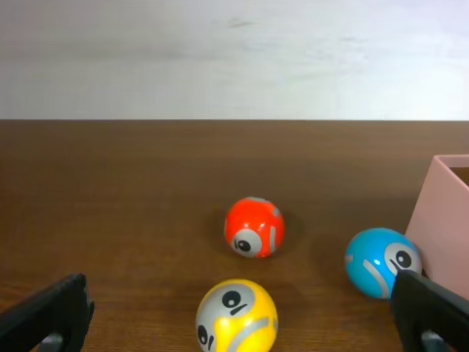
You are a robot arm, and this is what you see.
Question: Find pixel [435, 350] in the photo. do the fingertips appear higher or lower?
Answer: higher

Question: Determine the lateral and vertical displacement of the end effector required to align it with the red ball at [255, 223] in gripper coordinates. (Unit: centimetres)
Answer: right 1.0 centimetres / down 9.4 centimetres

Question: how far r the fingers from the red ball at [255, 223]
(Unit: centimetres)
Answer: 19.5 centimetres

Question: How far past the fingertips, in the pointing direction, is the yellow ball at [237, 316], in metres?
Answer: 0.072 metres

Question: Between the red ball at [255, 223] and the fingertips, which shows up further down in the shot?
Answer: the fingertips

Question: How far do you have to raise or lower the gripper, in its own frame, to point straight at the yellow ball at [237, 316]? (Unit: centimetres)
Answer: down 9.7 centimetres

